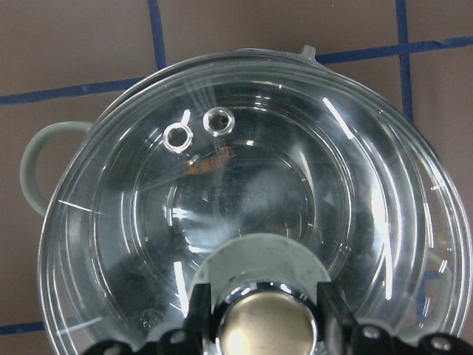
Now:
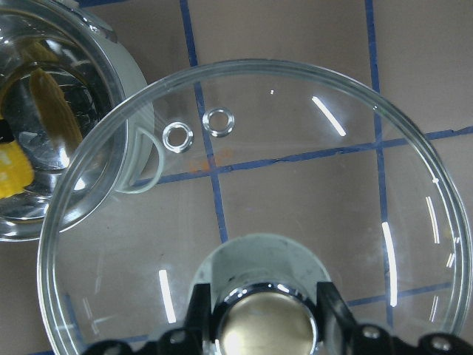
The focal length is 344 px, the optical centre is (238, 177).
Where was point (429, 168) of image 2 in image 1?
moved
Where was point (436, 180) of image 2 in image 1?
moved
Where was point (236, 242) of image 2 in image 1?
moved
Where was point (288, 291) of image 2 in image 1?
moved
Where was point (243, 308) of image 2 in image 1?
moved
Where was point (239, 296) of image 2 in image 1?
moved
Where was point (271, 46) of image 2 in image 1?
out of view
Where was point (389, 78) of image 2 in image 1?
out of view
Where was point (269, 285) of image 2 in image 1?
moved
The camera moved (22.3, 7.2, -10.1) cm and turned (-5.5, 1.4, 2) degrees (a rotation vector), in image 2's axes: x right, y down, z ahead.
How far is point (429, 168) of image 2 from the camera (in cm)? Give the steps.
Match in image 1: it moved, so can't triangulate
Estimated depth ≈ 19.5 cm
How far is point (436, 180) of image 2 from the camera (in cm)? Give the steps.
Match in image 1: it moved, so can't triangulate
Estimated depth ≈ 19.6 cm
